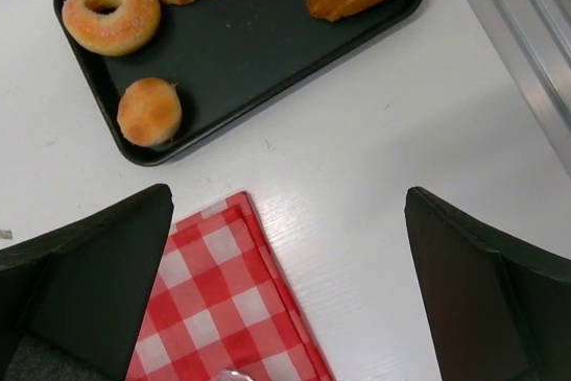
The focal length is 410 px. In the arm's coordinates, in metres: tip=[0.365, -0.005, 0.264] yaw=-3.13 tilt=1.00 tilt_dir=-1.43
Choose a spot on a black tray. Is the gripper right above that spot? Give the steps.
Black tray: pixel (232, 50)
Where the gripper would land: (350, 192)
Error right in the picture ≈ -0.118 m
Error up in the picture ≈ 0.143 m
Picture right, in the arm's axes = (cos(yaw), sin(yaw)) = (cos(-3.13), sin(-3.13)) = (-1.000, -0.012)
Picture up, in the arm's axes = (-sin(yaw), cos(yaw)) = (0.012, -1.000)
Move = error right * picture right + error up * picture up = -0.118 * (-1.000, -0.012) + 0.143 * (0.012, -1.000) = (0.120, -0.142) m
Target = tip + move = (0.365, -0.005) + (0.120, -0.142) = (0.485, -0.147) m
Length of the move = sqrt(0.120^2 + (-0.142)^2) = 0.186 m
Lined up (within 0.02 m)? 0.186 >= 0.02, so no
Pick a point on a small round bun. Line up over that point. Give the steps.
Small round bun: pixel (150, 109)
Where the gripper would land: (350, 192)
Error right in the picture ≈ -0.187 m
Error up in the picture ≈ 0.079 m
Picture right, in the arm's axes = (cos(yaw), sin(yaw)) = (cos(-3.13), sin(-3.13)) = (-1.000, -0.012)
Picture up, in the arm's axes = (-sin(yaw), cos(yaw)) = (0.012, -1.000)
Move = error right * picture right + error up * picture up = -0.187 * (-1.000, -0.012) + 0.079 * (0.012, -1.000) = (0.188, -0.077) m
Target = tip + move = (0.365, -0.005) + (0.188, -0.077) = (0.553, -0.082) m
Length of the move = sqrt(0.188^2 + (-0.077)^2) = 0.203 m
Lined up to begin with (within 0.02 m)? 0.203 >= 0.02, so no
